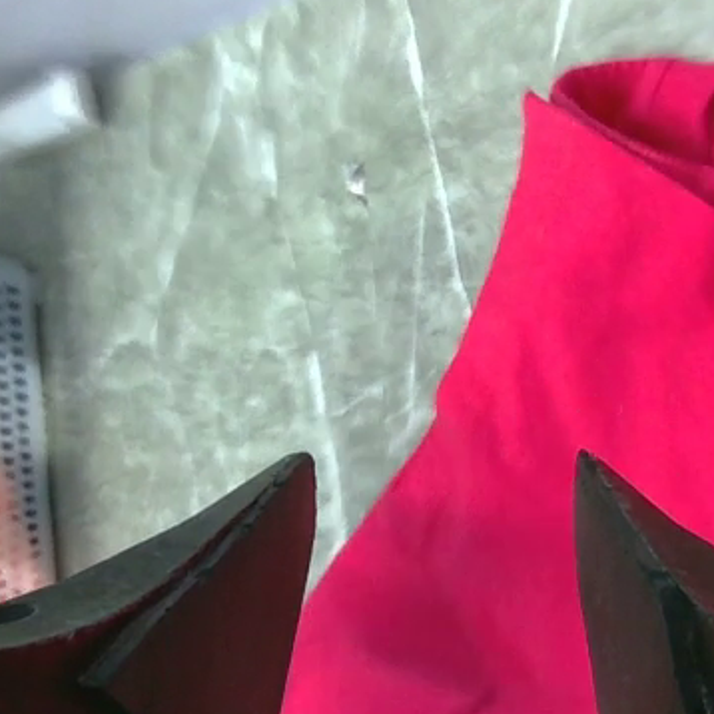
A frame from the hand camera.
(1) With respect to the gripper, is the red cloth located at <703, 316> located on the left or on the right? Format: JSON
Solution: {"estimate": "right"}
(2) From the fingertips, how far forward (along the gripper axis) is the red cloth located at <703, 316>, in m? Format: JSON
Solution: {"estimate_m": 0.098}
